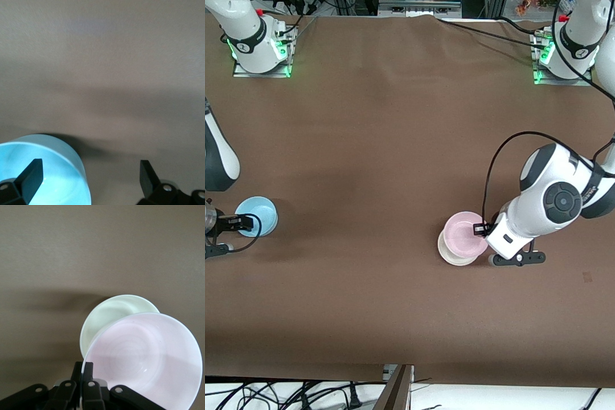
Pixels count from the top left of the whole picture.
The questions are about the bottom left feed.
**What is the depth value of point (174, 354)?**
7.1 inches

**Distance of the white bowl near (115, 312) from the lens?**
9.8 inches

**I want to know how far the pink bowl near (148, 354) is from the camera.**
7.8 inches

**How far away does point (42, 283) sit from the point where this was shot?**
8.9 inches

